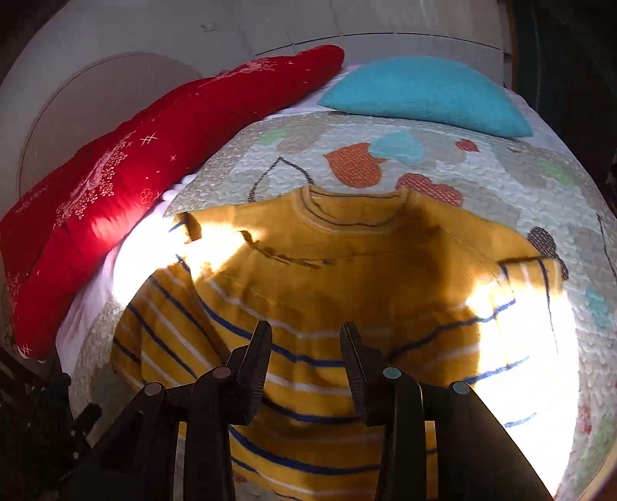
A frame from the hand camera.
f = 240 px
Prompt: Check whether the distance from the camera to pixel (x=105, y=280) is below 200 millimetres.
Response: no

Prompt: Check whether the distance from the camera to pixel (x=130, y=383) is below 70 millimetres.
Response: no

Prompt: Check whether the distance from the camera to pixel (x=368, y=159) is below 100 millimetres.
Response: no

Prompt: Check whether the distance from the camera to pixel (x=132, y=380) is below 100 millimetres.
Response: no

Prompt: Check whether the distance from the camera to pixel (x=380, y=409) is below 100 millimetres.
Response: yes

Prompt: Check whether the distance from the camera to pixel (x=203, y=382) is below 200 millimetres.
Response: yes

